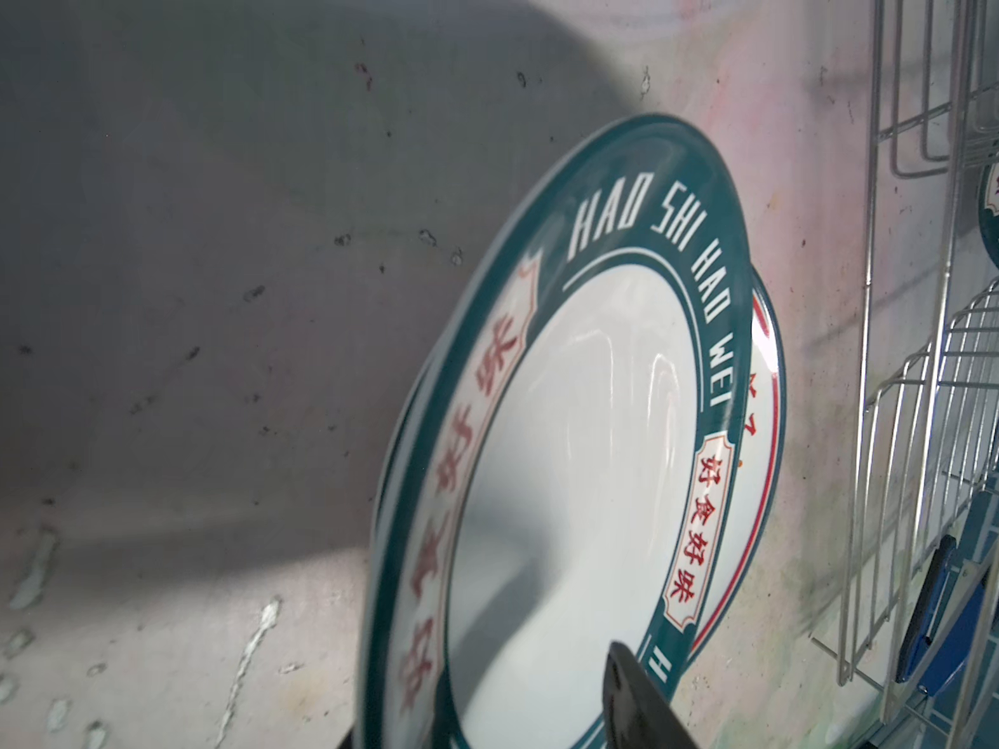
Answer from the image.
Query: Along the horizontal axis of the image, is the red-lined plate at (768,408) left or right of the green-rimmed plate at (577,430)?
Result: right
Query: After the gripper moves 10 cm in its pointing direction, are the fingertips beyond the point level with the green-rimmed plate at (577,430)?
Result: yes
Query: Should the gripper go up or down in the frame to retreat from the green-rimmed plate at (577,430)?
Result: down
